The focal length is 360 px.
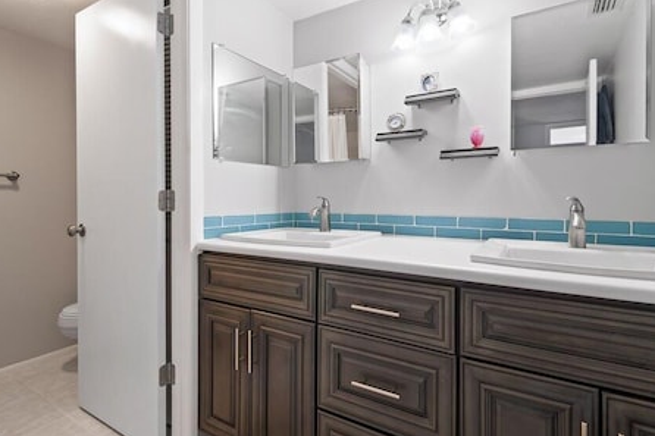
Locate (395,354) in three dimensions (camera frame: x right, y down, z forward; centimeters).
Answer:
(22, 43, 113)

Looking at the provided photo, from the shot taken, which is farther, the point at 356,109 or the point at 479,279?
the point at 356,109

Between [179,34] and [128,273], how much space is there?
1116 millimetres

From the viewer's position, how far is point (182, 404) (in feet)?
5.44

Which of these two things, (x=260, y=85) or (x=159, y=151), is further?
(x=260, y=85)

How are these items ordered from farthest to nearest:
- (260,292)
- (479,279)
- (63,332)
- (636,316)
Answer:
(63,332) > (260,292) > (479,279) > (636,316)

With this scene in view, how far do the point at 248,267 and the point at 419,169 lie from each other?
3.17ft

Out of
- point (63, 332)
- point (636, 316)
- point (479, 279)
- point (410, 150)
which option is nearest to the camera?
point (636, 316)

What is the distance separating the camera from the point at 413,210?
72.6 inches

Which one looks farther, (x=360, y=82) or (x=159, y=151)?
(x=360, y=82)

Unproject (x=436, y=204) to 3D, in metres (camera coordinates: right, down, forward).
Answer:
(0.55, -0.07, 1.77)

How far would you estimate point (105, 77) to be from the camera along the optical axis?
183 cm

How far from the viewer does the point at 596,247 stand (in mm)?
1338

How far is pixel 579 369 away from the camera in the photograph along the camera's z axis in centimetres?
85

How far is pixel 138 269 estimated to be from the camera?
1.70 metres

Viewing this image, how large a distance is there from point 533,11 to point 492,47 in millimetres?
205

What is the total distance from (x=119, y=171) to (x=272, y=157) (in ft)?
2.54

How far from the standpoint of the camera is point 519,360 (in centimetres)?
93

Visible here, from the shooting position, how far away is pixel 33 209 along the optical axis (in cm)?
264

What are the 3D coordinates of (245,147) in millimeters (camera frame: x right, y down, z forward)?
(-432, -381, 1970)

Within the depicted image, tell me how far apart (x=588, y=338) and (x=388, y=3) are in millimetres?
1806

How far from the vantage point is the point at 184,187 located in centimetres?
163

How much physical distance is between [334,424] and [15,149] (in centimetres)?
275
